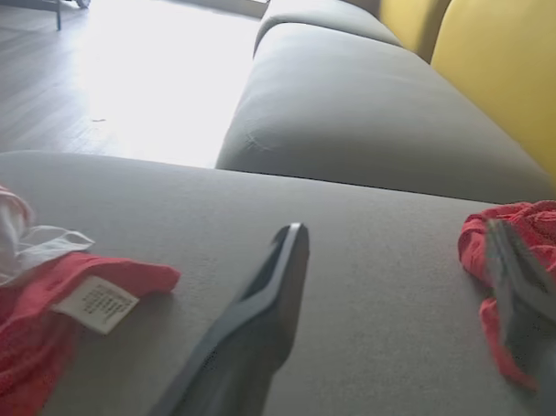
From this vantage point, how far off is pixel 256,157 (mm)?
670 mm
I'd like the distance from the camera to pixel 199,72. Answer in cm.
213.8 cm
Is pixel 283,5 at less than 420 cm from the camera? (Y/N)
Y
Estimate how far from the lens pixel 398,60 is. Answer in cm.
127.7 cm
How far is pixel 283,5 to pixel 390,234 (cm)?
182.8 cm
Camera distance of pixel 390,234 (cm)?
39.9 cm
